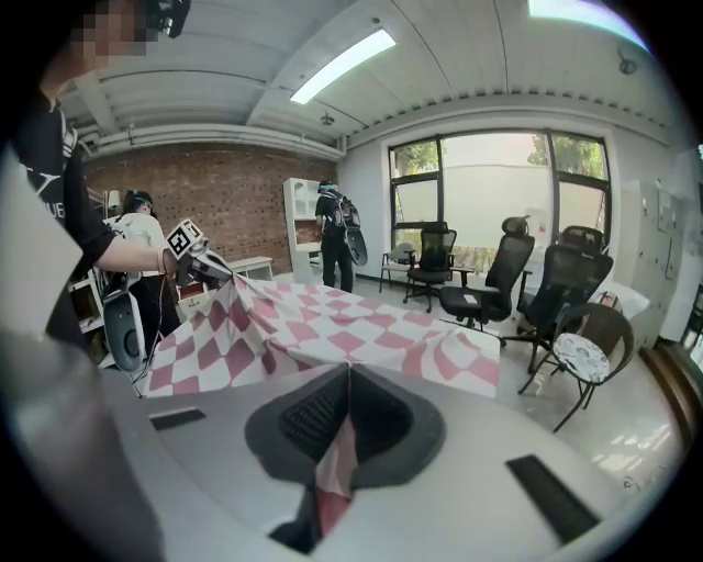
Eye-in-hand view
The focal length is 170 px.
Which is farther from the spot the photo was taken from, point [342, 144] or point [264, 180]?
point [342, 144]

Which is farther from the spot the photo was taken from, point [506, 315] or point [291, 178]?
point [291, 178]

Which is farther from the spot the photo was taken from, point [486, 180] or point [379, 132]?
point [379, 132]

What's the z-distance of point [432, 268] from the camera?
2.27 m

